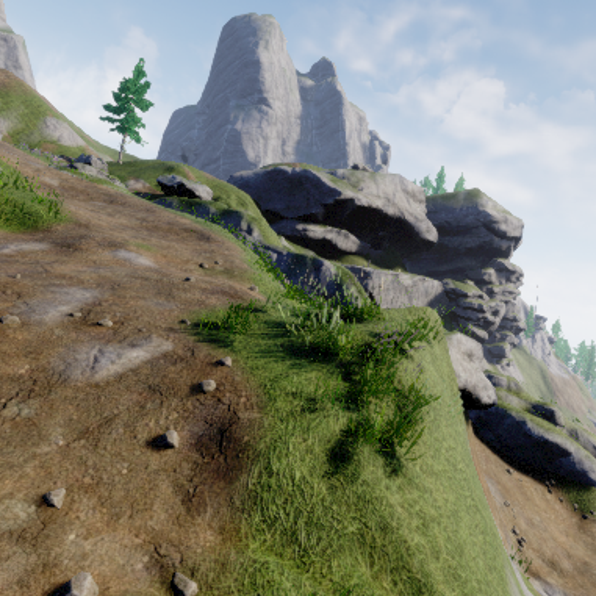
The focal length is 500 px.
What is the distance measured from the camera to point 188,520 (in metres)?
6.18

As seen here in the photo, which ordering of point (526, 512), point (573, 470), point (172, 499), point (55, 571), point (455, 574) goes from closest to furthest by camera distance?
point (55, 571), point (172, 499), point (455, 574), point (526, 512), point (573, 470)

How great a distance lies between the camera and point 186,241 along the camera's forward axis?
67.1 feet

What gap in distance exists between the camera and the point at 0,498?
566 cm

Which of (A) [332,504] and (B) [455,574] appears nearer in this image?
(A) [332,504]

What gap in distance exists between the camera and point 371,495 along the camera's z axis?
7170 mm

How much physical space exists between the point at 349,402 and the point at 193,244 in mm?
12952

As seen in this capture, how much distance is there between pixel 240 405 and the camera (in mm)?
7610

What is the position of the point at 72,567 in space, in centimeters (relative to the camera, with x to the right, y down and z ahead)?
(-197, 241, 521)

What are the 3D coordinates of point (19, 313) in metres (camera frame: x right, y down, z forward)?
(-4.50, 0.19, 9.23)

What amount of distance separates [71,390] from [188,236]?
48.5ft

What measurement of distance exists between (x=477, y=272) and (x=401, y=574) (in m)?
69.7

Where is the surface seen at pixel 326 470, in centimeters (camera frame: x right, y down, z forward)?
(45, 232, 710)

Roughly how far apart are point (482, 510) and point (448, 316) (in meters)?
59.6

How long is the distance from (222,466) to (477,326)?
224 ft

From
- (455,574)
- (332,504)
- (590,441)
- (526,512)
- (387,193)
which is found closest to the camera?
(332,504)

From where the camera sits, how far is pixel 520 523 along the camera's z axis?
19.0 metres

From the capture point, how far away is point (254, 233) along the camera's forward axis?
36574 mm

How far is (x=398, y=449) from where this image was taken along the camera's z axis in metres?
8.14

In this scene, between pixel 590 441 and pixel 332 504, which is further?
pixel 590 441

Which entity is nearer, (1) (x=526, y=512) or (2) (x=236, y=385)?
(2) (x=236, y=385)

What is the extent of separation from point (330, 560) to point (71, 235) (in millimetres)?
13836

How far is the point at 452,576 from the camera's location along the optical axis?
727 cm
